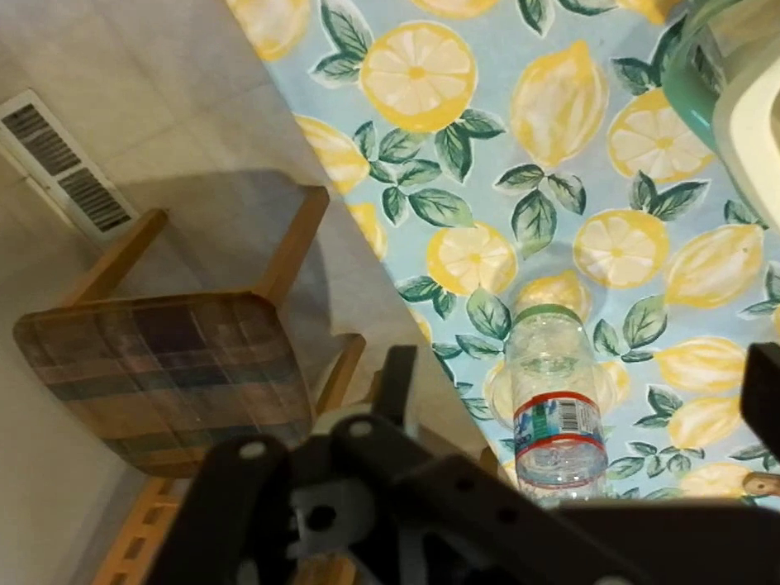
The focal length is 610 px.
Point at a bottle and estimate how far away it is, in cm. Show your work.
Location: (560, 451)
Edge pixels: (514, 408), (596, 398)
Size in pixels = √((596 − 514)² + (408 − 398)²) = 83 px
Physical size ≈ 6.0 cm
Distance = focal length × physical size / size in pixels = 610 × 6.0 / 83 = 44.1 cm
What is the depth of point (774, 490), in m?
0.663
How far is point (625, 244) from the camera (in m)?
0.506
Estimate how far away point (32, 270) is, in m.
1.287
